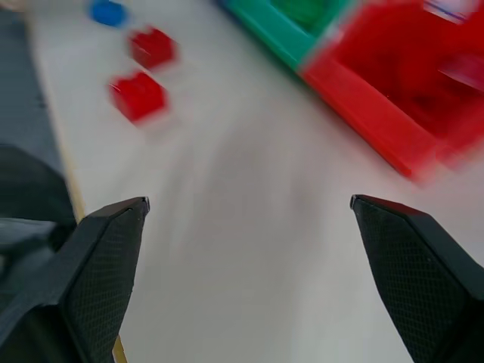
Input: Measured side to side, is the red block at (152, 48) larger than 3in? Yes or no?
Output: no
